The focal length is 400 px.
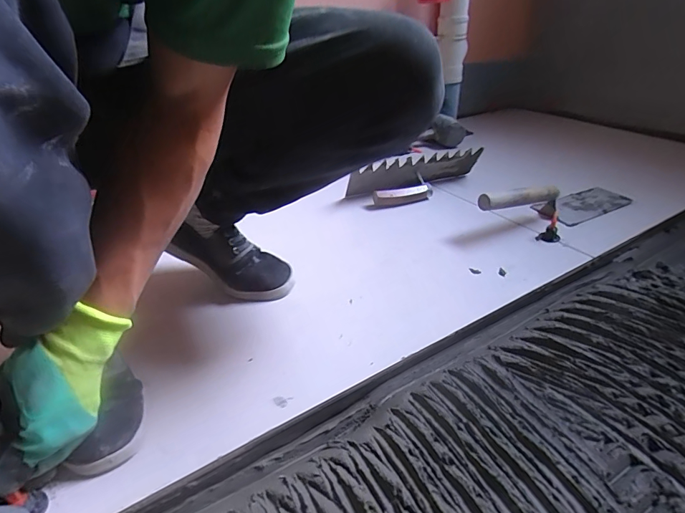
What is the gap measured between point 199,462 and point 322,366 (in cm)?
16.6

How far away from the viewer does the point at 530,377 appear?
1.550 ft

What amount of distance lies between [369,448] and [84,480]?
0.890ft

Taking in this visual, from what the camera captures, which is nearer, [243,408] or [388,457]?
[388,457]

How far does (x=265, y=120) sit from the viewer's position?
0.418 m

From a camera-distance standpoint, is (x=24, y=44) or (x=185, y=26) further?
(x=185, y=26)

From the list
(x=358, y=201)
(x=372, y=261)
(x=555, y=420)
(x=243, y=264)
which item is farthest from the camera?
(x=358, y=201)

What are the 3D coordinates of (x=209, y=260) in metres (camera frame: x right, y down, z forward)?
(-0.199, 0.006, 0.597)

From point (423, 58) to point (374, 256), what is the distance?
397mm

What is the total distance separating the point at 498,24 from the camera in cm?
159.9

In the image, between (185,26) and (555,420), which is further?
(555,420)

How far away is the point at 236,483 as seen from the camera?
40.1 cm

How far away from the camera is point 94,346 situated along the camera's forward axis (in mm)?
335

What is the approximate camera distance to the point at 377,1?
992mm

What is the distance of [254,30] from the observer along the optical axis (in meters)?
0.273

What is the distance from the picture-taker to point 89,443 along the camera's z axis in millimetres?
374

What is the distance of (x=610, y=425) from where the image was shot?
0.417 metres

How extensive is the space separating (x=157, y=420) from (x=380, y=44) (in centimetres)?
43.1

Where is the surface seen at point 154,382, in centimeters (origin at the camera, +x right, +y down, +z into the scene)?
(-21.7, 14.6, 46.1)

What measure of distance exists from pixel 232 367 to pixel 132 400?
0.115m

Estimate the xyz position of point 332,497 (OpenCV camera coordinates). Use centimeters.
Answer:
(-0.9, 22.3, 36.9)

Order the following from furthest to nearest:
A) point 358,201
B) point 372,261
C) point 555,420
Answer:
point 358,201
point 372,261
point 555,420

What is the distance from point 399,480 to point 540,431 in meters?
0.161
